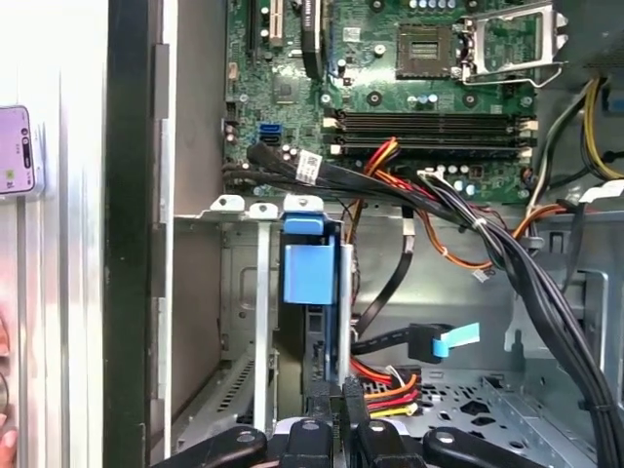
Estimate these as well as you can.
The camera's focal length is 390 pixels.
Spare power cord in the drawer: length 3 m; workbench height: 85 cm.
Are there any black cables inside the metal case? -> Yes, there are several.
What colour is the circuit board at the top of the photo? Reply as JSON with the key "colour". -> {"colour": "green"}
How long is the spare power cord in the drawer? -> The spare power cord is 3 m long.
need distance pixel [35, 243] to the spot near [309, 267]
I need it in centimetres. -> It comes to 30.0 cm.
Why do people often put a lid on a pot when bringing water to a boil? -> A lid traps heat and steam, so the water boils sooner.
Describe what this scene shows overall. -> The photo looks into an open computer case with a circuit board at the top and bundles of cables running across the middle. Below the board is a metal bay with a blue plastic part in it. Gripper fingers reach in from the bottom edge, and a phone is partly visible at the left.
